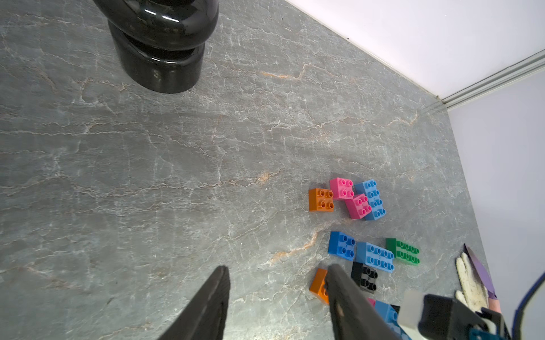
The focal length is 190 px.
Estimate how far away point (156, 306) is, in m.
0.186
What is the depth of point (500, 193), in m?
0.544
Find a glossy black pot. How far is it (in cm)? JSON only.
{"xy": [161, 31], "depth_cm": 16.5}
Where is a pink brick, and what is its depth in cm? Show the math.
Pixel: (341, 184)
Edge pixels: (330, 189), (352, 188)
Size in pixels = sqrt((352 - 330)^2 + (189 - 188)^2) = 22 px
Real size: about 3.7 cm
Depth = focal length * real size / size in pixels = 190 * 3.7 / 22 = 32.0 cm
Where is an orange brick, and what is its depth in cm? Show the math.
Pixel: (320, 196)
Edge pixels: (308, 200), (332, 200)
Size in pixels = 332 - 308 = 24 px
Real size: about 3.7 cm
Depth = focal length * real size / size in pixels = 190 * 3.7 / 24 = 29.3 cm
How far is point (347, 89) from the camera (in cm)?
42.3
